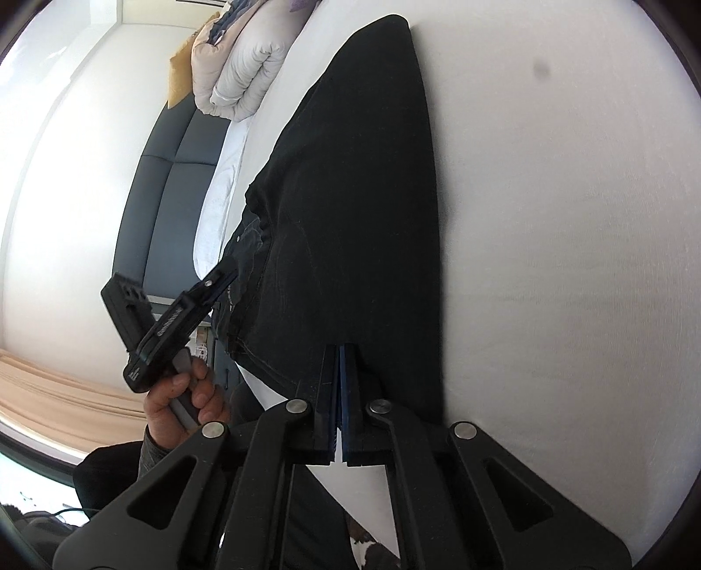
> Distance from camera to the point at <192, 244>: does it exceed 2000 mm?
no
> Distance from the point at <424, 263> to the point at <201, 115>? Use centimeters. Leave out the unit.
214.3
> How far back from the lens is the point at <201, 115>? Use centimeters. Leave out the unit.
145.7
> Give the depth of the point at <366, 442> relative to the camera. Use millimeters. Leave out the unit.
75
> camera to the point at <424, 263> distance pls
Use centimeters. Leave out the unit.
11.7
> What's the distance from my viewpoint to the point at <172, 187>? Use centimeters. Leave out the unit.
142.3
